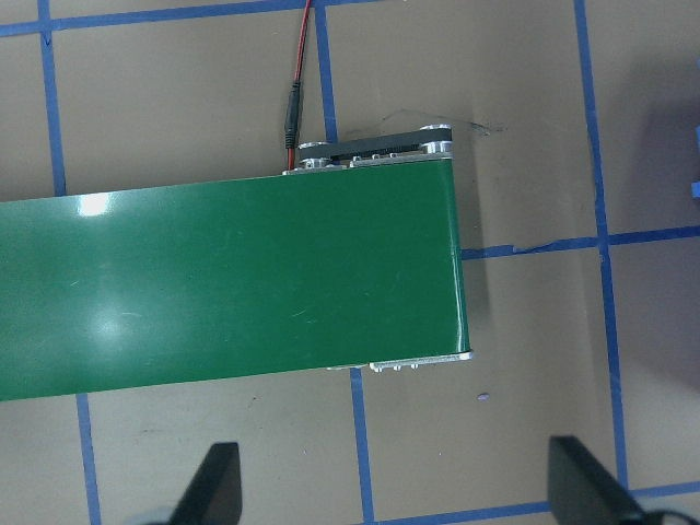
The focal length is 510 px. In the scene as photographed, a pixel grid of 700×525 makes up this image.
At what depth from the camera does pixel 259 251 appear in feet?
1.253

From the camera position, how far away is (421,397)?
45.8 centimetres

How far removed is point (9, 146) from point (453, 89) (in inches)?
15.47

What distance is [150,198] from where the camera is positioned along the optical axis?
1.239 feet

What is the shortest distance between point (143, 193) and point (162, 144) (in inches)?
3.29

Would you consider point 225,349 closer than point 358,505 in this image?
Yes

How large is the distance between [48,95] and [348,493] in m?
0.441

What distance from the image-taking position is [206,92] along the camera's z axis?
1.456 ft

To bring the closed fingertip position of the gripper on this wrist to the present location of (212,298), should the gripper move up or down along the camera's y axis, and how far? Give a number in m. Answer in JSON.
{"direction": "up", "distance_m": 0.031}

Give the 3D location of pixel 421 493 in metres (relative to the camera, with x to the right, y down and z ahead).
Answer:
(0.059, 0.214, 0.460)

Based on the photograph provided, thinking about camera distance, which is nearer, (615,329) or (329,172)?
(329,172)

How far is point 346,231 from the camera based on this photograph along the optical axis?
38.4 centimetres

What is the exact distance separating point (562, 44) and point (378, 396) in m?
0.359

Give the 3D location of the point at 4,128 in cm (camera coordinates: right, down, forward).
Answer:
(-30.6, -11.4, 43.7)

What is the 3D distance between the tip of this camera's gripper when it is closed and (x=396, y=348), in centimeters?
22.6

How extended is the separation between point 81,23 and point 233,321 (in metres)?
0.298

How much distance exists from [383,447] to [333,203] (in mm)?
229

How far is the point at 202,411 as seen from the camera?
1.475 feet

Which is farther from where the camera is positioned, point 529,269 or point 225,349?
point 529,269

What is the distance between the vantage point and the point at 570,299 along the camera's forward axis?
1.515 feet

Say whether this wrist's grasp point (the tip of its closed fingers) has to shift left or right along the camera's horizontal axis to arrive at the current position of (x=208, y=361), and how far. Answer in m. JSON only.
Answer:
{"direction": "left", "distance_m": 0.122}

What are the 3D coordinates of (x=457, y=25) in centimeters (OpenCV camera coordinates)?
(9.1, -20.9, 45.2)

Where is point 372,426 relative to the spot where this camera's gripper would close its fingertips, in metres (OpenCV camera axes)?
(0.003, 0.090, 0.296)

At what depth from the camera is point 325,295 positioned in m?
0.384

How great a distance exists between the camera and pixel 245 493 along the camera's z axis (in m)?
0.453
